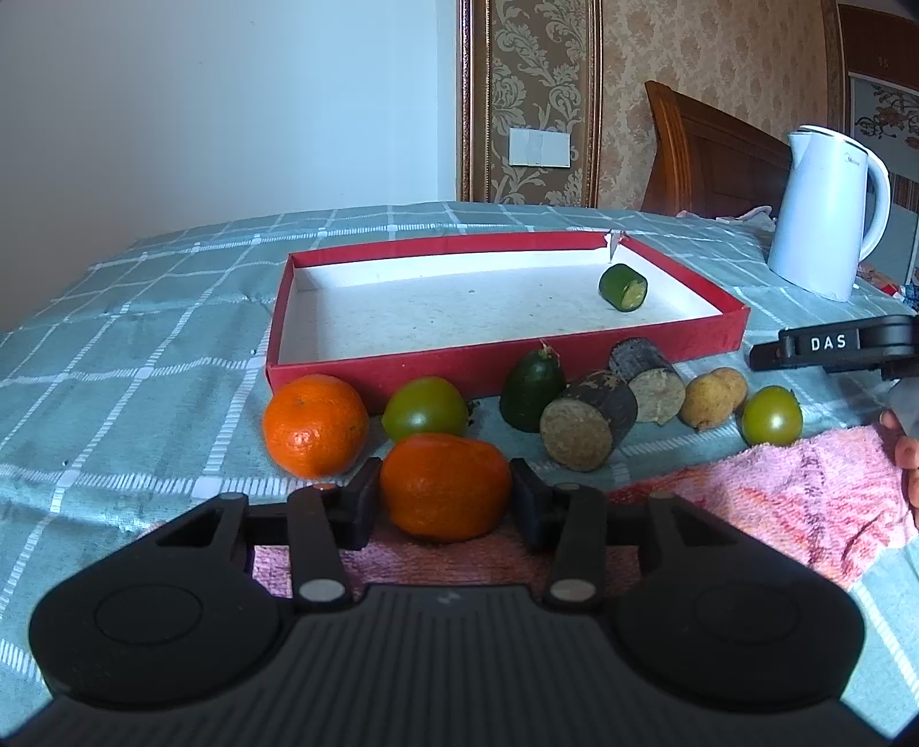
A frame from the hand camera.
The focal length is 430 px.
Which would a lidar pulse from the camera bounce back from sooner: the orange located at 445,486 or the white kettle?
the orange
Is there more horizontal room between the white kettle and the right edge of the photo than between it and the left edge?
no
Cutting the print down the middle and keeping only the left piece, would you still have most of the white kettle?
no
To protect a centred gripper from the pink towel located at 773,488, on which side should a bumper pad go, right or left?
right
